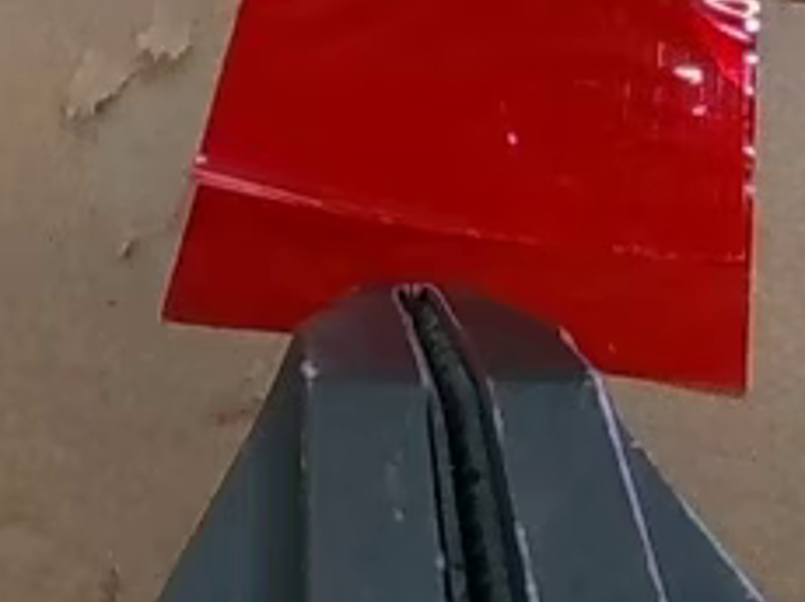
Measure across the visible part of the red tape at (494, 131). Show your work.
Physical span ≈ 4.6 cm
Endpoints: (216, 96), (754, 164)
Span in the image = sqrt((754 - 216)^2 + (164 - 96)^2) = 542 px
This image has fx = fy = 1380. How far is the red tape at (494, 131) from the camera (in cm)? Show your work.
Depth = focal length * physical span / span in the image = 1380 * 4.6 / 542 = 11.7 cm
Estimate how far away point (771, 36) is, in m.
0.121
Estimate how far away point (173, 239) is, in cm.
11.1
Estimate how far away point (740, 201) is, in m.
0.112
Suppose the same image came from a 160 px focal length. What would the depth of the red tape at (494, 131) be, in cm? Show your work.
Depth = focal length * physical span / span in the image = 160 * 4.6 / 542 = 1.4 cm
